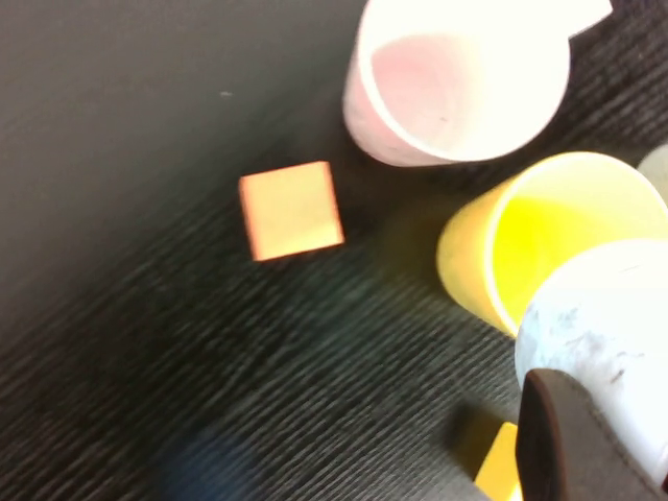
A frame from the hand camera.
The surface at (272, 353) — depth?
12.2 in.
What's the distance to the surface at (218, 109) from the camera position?
12.5 in.
Give an estimate of the distance between the surface at (272, 353) and the surface at (247, 170).
3.6 in.
Give the 3D distance separating the surface at (34, 196) and the surface at (138, 413).
4.4 in.
how far the surface at (279, 238) from the surface at (25, 74)
5.8 in.
In this picture, how far from the camera is the surface at (279, 238)?
11.0 in.
